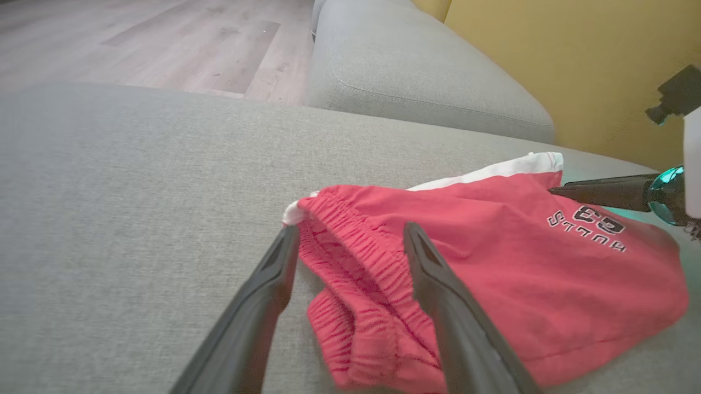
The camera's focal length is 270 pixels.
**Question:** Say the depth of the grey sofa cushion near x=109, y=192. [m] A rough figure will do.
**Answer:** Maybe 0.18m.

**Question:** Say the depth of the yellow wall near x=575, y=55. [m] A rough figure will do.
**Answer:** Maybe 0.62m.

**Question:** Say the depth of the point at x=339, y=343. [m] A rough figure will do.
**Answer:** Maybe 0.12m.

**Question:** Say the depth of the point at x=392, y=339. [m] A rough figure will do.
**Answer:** Maybe 0.11m.

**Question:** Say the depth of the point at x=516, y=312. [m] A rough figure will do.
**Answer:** Maybe 0.14m.

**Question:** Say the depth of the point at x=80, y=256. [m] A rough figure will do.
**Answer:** Maybe 0.14m.

